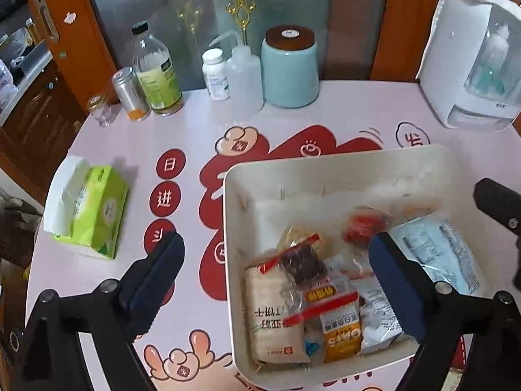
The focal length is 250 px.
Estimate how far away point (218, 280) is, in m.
0.295
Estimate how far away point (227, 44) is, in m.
0.477
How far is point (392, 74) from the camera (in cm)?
53.9
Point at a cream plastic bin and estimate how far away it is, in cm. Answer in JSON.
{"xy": [231, 217], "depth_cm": 27.3}
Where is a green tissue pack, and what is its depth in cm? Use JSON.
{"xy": [93, 209], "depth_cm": 28.1}
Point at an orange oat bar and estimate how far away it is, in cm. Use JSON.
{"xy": [340, 331], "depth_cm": 22.4}
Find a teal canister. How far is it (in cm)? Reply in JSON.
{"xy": [289, 67], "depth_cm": 39.7}
